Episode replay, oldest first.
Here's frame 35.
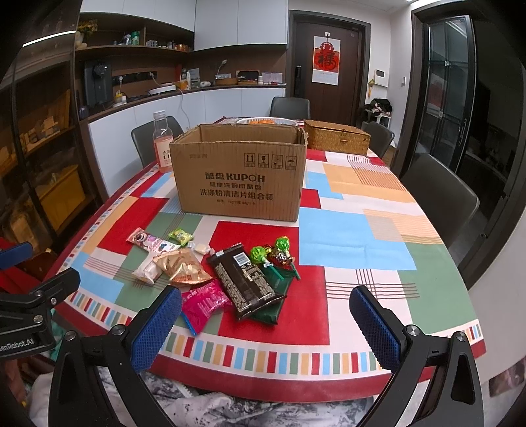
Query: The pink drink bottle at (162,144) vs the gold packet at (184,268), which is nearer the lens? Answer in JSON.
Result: {"result": "gold packet"}
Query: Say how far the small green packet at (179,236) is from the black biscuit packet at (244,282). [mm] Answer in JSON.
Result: {"result_mm": 153}
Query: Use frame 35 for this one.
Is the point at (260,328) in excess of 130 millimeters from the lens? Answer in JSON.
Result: {"result": true}
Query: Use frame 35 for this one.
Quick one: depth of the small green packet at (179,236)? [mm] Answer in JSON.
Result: {"result_mm": 324}
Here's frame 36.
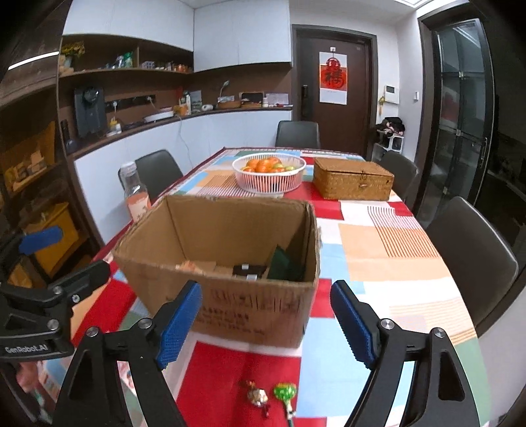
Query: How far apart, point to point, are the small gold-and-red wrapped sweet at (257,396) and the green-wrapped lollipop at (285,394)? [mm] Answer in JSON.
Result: {"result_mm": 32}
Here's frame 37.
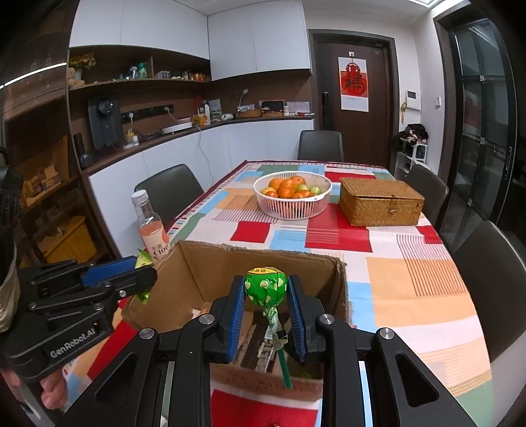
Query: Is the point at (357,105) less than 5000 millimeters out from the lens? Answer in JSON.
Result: {"result": true}
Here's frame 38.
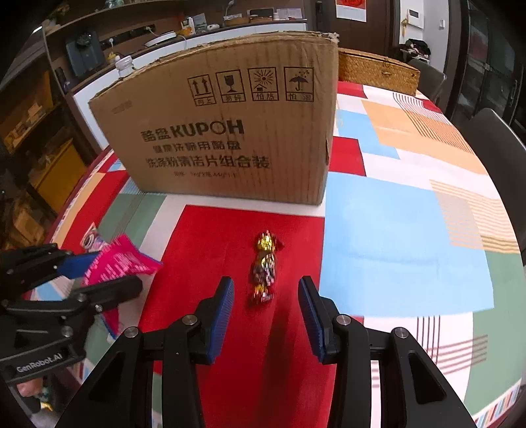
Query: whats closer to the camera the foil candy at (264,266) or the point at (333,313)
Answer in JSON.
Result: {"result": "point at (333,313)"}
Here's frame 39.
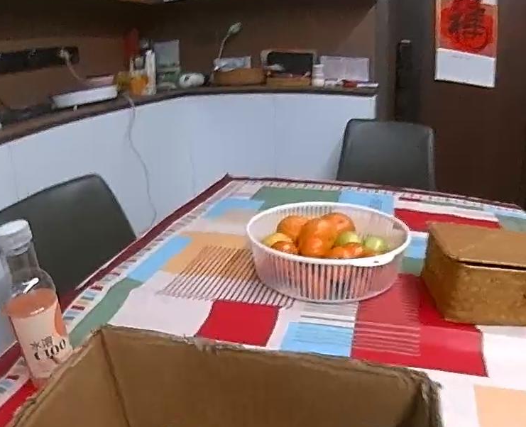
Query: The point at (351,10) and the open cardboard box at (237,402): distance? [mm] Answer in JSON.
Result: {"result_mm": 2205}
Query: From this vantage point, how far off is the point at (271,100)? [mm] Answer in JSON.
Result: {"result_mm": 2035}
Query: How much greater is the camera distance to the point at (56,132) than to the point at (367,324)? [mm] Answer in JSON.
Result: {"result_mm": 711}
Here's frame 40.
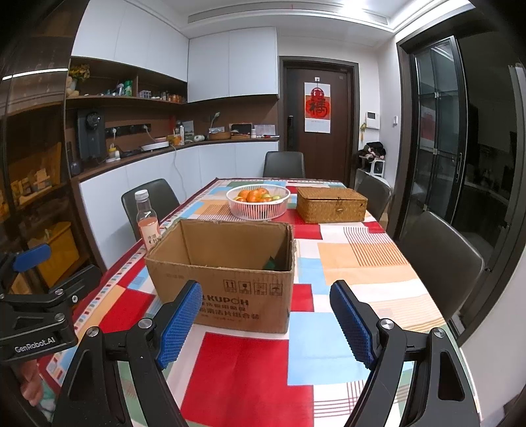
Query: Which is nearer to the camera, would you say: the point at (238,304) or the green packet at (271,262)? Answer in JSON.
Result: {"result": "point at (238,304)"}
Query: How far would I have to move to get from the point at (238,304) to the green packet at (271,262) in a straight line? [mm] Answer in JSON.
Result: {"result_mm": 119}
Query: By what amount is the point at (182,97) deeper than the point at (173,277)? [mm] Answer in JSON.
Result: {"result_mm": 1649}
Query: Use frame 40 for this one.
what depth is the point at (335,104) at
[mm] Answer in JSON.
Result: {"result_mm": 2122}
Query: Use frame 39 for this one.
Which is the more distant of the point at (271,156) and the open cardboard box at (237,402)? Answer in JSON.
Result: {"result": "point at (271,156)"}
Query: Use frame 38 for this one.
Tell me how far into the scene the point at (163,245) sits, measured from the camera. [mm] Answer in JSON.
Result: {"result_mm": 190}
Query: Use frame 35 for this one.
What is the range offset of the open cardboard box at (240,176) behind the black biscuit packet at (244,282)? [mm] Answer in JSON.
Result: {"result_mm": 78}
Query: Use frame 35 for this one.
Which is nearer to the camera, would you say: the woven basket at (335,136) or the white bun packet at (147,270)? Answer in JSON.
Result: {"result": "white bun packet"}
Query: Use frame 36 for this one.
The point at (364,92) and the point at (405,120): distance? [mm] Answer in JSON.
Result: {"result_mm": 623}
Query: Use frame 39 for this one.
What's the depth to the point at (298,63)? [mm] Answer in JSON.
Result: {"result_mm": 2175}
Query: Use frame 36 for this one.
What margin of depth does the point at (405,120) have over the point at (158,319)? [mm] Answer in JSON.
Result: {"result_mm": 1481}
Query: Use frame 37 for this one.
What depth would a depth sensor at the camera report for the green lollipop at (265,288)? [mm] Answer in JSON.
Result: {"result_mm": 106}
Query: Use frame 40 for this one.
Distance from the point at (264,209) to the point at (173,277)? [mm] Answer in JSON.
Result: {"result_mm": 478}
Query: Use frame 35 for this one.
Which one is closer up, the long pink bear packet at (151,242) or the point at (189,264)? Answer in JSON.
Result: {"result": "point at (189,264)"}
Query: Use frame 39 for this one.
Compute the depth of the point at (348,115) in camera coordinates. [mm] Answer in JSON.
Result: {"result_mm": 1966}
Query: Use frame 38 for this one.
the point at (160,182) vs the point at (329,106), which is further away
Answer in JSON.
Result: {"result": "point at (160,182)"}
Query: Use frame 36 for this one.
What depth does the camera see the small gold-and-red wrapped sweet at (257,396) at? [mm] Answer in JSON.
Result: {"result_mm": 174}
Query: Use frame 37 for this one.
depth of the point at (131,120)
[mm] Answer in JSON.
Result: {"result_mm": 1157}
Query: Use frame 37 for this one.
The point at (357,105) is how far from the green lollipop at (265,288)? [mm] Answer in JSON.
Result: {"result_mm": 2481}
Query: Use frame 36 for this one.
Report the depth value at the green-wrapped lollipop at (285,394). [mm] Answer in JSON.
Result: {"result_mm": 172}
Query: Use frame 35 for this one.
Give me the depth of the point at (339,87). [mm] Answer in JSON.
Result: {"result_mm": 1999}
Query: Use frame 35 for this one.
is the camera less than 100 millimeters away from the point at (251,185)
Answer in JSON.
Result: {"result": false}
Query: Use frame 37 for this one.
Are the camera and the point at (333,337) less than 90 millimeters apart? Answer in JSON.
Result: {"result": true}
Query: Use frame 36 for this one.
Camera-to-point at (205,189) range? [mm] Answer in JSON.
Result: {"result_mm": 680}
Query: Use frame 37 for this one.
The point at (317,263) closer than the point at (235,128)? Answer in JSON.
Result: {"result": true}
